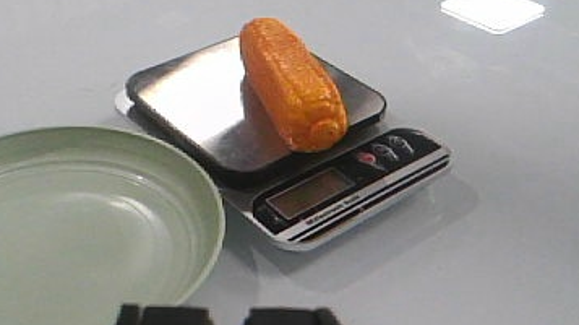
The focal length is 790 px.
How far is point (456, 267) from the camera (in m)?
0.459
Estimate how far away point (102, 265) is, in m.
0.451
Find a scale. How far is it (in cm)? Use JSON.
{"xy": [192, 99], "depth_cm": 53.2}
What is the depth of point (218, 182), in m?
0.482
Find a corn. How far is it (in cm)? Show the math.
Pixel: (297, 91)
Edge pixels: (261, 101), (321, 65)
Size in pixels = sqrt((321 - 261)^2 + (101 - 65)^2) = 70 px
True size ≈ 4.3 cm
Distance = focal length * true size / size in pixels = 790 * 4.3 / 70 = 48.5 cm
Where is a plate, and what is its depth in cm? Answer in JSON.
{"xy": [2, 262], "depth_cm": 45.3}
